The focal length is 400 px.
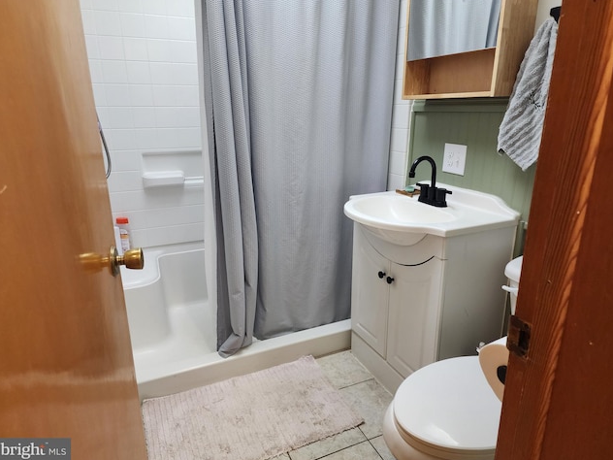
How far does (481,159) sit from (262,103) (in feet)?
3.12

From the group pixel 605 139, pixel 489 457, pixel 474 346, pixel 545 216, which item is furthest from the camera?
pixel 474 346

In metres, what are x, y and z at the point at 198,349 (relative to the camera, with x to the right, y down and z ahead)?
(-0.57, 0.63, 2.12)

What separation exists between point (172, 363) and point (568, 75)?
1.83m

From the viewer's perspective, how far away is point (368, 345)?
6.39 feet

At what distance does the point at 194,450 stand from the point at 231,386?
36 cm

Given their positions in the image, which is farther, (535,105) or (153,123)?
(153,123)

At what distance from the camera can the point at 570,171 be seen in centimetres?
43

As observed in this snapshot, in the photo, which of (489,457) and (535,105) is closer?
(489,457)

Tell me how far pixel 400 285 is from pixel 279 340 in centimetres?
72

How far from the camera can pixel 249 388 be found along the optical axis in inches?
71.9

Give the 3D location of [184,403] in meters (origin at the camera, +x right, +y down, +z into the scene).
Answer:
(-0.53, 0.75, 1.73)

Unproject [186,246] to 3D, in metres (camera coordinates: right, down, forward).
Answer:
(-0.77, 0.11, 2.59)

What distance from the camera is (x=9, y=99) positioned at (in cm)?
43

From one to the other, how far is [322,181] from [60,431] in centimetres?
162

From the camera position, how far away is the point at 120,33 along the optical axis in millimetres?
2138

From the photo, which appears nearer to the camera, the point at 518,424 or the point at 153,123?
the point at 518,424

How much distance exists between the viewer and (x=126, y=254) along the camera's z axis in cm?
85

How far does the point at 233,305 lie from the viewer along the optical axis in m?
1.88

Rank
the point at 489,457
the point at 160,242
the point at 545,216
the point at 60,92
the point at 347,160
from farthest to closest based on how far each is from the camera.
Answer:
the point at 160,242
the point at 347,160
the point at 489,457
the point at 60,92
the point at 545,216

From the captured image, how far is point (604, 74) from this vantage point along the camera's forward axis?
39cm

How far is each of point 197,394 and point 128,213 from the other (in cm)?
119

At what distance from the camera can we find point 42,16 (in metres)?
0.56
